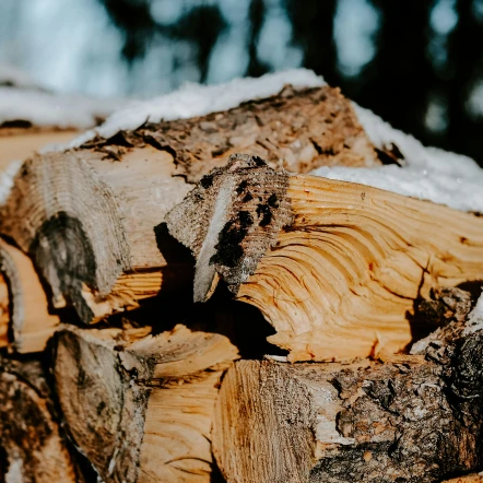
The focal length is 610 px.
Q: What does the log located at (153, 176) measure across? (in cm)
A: 14.0
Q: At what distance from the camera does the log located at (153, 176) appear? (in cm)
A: 52.3
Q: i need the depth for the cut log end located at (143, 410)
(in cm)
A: 49.0
